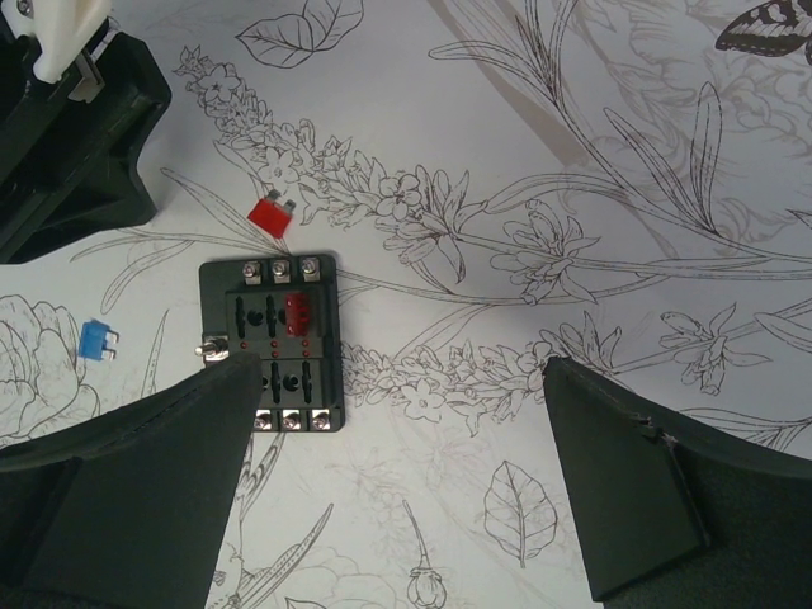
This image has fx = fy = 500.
What's the minimum gripper opening that fits around the blue fuse at 97,336? (Unit: inches)
Answer: 0.7 in
What's the range from the camera to the blue fuse at 97,336?
(1) 5.2 in
(2) 10.4 in
Answer: (2)
How far away from the viewer does the red fuse at 272,216 sit?
(1) 16.3 in
(2) 9.5 in
Answer: (2)
